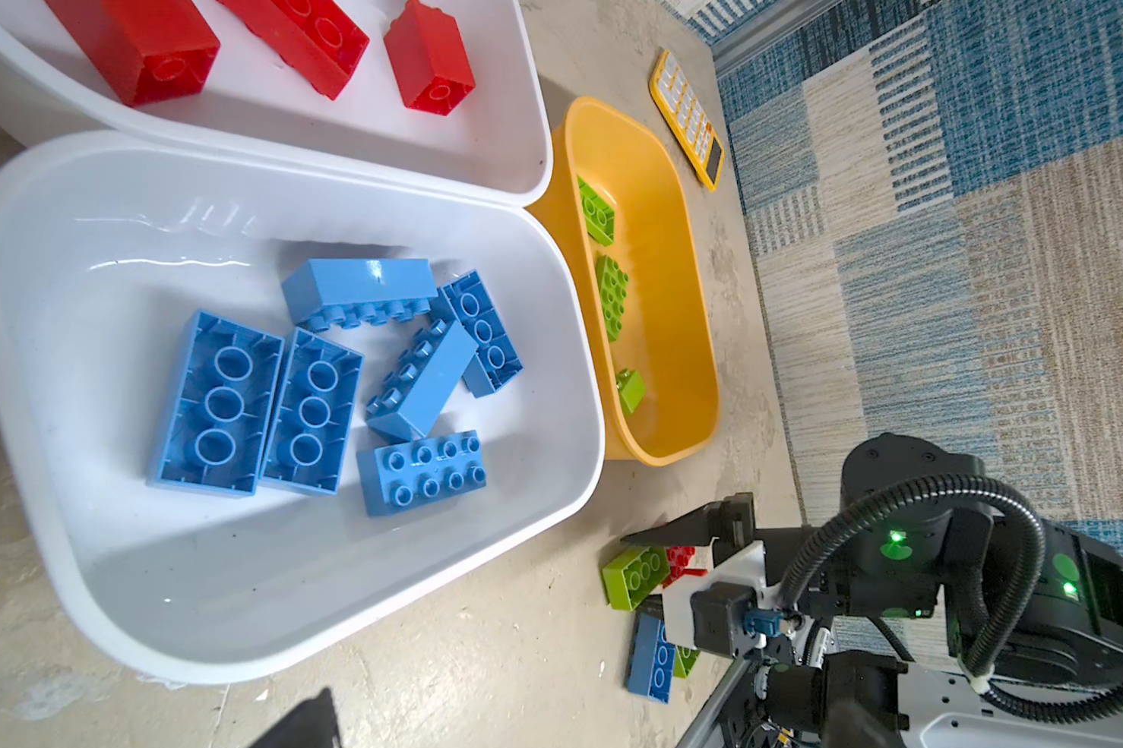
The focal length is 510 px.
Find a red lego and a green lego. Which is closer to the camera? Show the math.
Red lego: pixel (425, 42), depth ≈ 28.5 cm
Green lego: pixel (637, 571), depth ≈ 40.1 cm
Comparison: 28.5 < 40.1
Closer to the camera: red lego
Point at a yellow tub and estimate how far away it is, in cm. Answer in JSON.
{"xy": [607, 149], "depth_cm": 41.1}
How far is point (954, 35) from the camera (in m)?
0.611
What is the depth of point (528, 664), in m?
0.332
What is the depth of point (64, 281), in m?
0.181
